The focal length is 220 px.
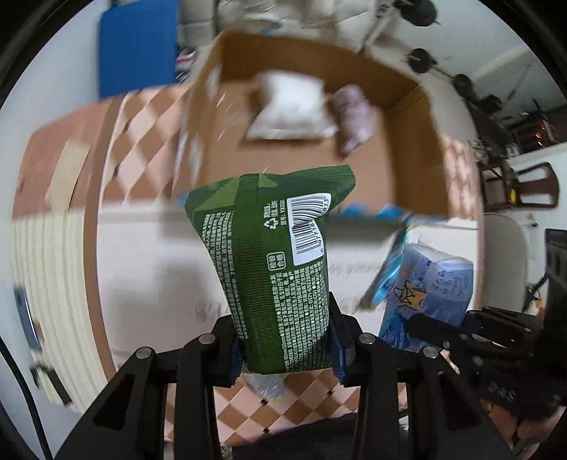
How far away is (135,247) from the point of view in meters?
0.25

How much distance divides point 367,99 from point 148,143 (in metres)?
0.37

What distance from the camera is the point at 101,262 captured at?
0.770ft

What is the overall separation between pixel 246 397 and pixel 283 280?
0.31 m

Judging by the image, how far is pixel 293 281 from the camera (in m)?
0.07

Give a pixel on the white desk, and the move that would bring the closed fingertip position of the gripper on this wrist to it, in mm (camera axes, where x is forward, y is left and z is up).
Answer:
(149,254), offset (121, 179, 14)

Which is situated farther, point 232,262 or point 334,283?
point 334,283

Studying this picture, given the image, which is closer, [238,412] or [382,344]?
[382,344]

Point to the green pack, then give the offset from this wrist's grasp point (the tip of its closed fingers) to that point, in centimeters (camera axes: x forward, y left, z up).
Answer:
(272, 269), offset (-5.9, 0.3, 2.5)

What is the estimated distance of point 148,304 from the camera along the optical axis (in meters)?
0.25

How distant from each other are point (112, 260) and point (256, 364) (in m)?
0.28

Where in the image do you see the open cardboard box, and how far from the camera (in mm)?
(419, 141), 284 mm

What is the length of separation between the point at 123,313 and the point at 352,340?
1.029ft

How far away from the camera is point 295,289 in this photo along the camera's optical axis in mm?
74

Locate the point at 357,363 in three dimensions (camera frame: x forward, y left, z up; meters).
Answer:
(0.066, -0.026, -0.044)

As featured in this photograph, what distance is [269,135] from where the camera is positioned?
0.875 ft

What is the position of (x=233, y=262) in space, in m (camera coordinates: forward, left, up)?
(0.071, 0.017, -0.008)

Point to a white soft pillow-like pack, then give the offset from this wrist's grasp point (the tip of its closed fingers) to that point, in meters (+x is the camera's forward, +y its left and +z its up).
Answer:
(290,105), offset (0.113, -0.008, 0.206)

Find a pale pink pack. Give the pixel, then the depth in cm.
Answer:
[354,116], 28.4 cm

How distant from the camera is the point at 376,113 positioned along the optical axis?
324 mm

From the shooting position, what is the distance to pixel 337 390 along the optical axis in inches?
11.80
